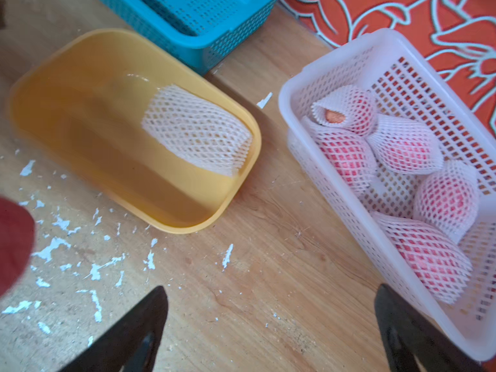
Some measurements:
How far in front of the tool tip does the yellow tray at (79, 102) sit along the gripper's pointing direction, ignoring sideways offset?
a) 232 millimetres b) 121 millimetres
a

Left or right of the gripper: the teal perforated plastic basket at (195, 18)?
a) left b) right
a

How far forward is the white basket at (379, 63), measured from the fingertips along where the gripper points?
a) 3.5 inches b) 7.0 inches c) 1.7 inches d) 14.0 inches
d

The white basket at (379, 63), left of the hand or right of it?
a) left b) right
b

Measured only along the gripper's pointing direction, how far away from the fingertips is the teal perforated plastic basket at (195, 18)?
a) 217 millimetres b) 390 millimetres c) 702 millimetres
b

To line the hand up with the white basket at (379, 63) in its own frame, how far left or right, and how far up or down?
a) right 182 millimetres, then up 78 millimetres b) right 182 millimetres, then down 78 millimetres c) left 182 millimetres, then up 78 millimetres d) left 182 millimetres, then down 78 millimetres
a

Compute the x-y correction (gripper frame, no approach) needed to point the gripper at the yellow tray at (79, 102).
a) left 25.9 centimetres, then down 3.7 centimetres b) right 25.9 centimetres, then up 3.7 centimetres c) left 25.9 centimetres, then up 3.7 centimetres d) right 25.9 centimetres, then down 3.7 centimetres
c

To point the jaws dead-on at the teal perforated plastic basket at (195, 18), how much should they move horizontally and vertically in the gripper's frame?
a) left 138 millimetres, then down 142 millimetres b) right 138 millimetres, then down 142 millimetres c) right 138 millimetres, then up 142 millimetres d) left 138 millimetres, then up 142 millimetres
d

